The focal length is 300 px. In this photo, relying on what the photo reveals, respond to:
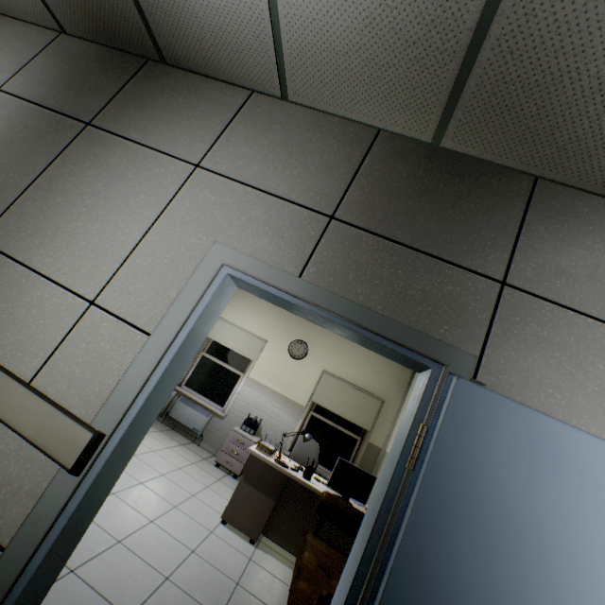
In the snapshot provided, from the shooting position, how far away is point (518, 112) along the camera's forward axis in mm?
1426

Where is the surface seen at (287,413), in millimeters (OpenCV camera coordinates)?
(-293, 2225, 6059)

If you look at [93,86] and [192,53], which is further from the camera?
[93,86]

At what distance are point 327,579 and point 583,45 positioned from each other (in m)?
3.59

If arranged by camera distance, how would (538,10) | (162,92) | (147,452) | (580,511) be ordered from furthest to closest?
(147,452), (162,92), (538,10), (580,511)

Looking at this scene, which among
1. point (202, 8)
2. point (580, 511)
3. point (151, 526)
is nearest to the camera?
point (580, 511)

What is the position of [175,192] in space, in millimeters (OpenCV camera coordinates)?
(-761, -660, 1812)

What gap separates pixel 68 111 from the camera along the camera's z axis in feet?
6.99

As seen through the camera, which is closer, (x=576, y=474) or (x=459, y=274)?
(x=576, y=474)

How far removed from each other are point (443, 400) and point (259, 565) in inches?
127

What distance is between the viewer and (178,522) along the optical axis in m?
3.18

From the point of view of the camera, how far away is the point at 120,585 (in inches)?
83.4

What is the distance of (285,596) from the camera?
2939mm

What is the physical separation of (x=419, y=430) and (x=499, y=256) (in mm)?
955

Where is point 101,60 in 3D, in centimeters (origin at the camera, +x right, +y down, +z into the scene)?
(-153, -185, 230)

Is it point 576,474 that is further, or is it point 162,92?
point 162,92

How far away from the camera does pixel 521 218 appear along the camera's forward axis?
159 centimetres

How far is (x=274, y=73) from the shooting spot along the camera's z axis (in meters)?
1.85

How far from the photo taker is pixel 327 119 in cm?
193

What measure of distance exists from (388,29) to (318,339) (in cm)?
554

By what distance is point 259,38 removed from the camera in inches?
67.1

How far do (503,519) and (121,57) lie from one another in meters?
3.56

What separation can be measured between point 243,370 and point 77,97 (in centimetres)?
533
